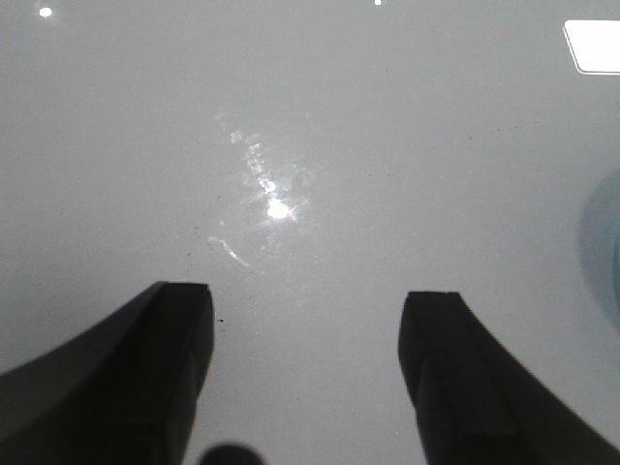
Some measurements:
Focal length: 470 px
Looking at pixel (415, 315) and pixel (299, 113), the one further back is pixel (299, 113).
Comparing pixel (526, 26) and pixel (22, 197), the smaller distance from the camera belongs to pixel (22, 197).
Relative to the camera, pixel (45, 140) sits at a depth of 0.371 m.
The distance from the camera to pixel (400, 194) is 0.349 m.
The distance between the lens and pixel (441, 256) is 0.325 m.
